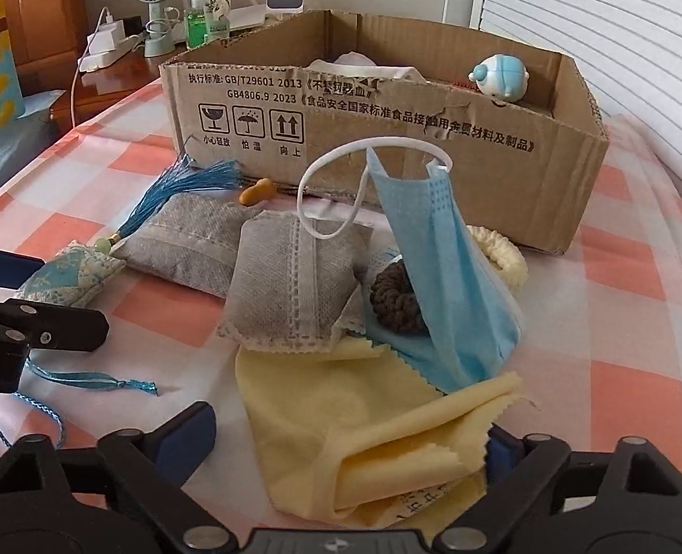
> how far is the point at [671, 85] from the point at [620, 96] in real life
The distance is about 0.100 m.
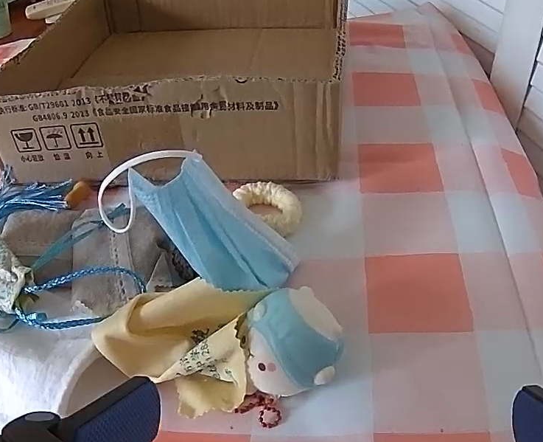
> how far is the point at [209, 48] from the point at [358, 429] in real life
The distance is about 0.389 m.
